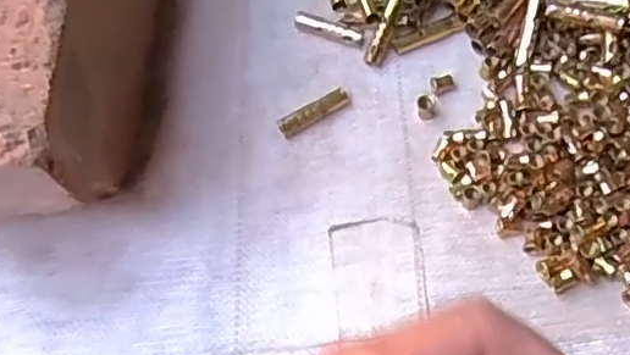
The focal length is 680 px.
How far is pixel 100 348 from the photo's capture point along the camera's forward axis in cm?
31.5

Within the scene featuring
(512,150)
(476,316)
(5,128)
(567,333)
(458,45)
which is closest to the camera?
(476,316)

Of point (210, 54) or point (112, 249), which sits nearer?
point (112, 249)

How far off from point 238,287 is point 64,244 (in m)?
0.091

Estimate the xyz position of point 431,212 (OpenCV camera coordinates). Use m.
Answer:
(0.058, 0.018, 0.330)

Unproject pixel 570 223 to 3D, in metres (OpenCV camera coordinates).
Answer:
(0.121, 0.022, 0.307)

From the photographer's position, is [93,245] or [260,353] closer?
[260,353]

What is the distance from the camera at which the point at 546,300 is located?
11.89 inches

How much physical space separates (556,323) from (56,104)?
230 mm

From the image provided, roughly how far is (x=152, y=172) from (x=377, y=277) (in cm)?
13.0

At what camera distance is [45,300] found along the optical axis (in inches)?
13.07

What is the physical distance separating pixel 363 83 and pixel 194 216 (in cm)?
11.4

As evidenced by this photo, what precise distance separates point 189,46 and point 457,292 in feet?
0.666

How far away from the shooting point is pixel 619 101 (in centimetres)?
33.0

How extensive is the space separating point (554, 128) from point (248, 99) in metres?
0.162

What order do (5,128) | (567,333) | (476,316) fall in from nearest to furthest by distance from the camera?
(476,316)
(5,128)
(567,333)

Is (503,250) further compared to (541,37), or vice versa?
(541,37)

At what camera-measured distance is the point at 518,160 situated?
0.320m

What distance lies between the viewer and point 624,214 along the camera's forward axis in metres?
0.304

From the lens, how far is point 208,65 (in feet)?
1.268

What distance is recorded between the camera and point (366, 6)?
37.4 cm

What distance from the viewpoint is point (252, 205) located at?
1.122 ft

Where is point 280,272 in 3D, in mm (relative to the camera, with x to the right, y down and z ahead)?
(-16, 46, 324)
